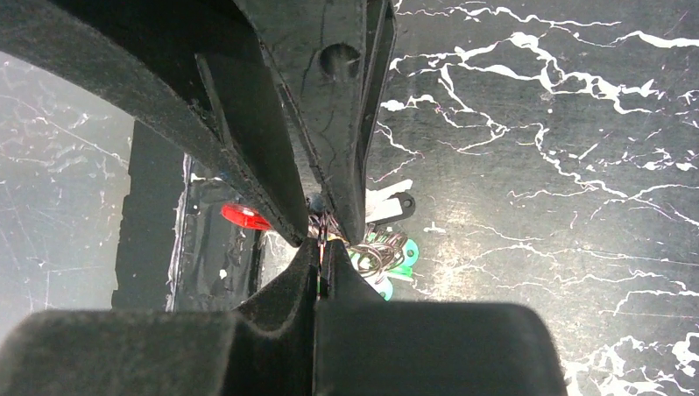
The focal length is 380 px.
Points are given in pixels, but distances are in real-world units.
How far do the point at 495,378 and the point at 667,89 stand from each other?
1.139ft

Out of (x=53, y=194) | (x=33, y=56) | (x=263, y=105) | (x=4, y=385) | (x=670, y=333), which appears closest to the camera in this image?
(x=4, y=385)

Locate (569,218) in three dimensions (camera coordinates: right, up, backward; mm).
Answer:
(163, -15, -283)

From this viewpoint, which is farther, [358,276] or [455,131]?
[455,131]

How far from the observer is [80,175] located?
32.4cm

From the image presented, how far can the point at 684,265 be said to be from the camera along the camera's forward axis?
273mm

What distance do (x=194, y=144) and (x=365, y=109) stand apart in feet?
0.201

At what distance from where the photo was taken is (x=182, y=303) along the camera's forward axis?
0.310m

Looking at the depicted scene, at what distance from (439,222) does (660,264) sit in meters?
0.160

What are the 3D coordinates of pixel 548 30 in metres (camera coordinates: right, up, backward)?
(0.152, 0.128, -0.291)

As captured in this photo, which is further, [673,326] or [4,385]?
[673,326]

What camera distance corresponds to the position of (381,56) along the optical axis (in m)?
0.130

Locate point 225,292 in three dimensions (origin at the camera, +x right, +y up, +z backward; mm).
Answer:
(-102, -77, -309)

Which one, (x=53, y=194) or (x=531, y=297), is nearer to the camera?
(x=531, y=297)

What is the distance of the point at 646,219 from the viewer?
0.278 m

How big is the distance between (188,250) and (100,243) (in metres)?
0.080

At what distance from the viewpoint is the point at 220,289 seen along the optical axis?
309 mm

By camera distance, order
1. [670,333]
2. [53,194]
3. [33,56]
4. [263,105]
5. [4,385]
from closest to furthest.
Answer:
[4,385], [33,56], [263,105], [670,333], [53,194]

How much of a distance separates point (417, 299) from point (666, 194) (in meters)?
0.197

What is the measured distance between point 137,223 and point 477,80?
0.301m

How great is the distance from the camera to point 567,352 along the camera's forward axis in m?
0.278

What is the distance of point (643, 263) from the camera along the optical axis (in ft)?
0.906

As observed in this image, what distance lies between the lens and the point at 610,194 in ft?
0.921
